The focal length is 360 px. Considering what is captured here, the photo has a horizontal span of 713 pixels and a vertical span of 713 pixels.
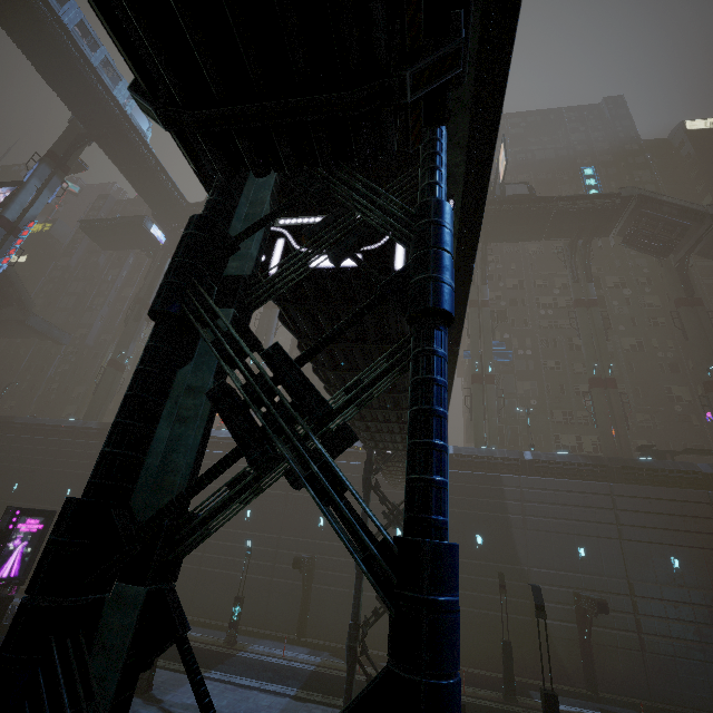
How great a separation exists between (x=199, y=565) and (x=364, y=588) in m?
13.1

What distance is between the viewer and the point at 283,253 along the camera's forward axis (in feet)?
19.7

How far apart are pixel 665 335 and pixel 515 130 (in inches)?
1694

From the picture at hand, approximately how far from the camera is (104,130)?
121ft

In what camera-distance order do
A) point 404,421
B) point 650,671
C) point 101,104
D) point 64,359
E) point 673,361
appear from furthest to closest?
1. point 64,359
2. point 673,361
3. point 101,104
4. point 650,671
5. point 404,421

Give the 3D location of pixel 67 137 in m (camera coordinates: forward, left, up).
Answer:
(36.59, 29.68, 22.47)

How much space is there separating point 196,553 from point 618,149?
246 feet

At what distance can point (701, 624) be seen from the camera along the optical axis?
2158 centimetres

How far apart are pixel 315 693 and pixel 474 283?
3682cm

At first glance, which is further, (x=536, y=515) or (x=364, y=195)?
(x=536, y=515)

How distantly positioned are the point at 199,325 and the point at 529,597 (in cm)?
2865

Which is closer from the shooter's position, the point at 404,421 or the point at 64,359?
the point at 404,421

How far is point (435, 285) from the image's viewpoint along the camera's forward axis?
9.91 feet

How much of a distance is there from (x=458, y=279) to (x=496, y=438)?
28024mm

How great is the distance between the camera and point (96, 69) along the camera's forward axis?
3272cm

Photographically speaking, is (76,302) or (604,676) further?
(76,302)

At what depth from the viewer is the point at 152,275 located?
48219 millimetres

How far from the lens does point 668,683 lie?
20672mm

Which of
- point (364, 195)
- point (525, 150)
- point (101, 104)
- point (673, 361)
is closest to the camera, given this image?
point (364, 195)

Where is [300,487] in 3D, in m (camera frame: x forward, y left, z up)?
(3.70, 0.58, -1.36)

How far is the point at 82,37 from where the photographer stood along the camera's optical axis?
1372 inches

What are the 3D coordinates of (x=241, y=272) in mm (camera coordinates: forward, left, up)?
(4742, 1534, 1119)

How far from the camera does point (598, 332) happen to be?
116 ft
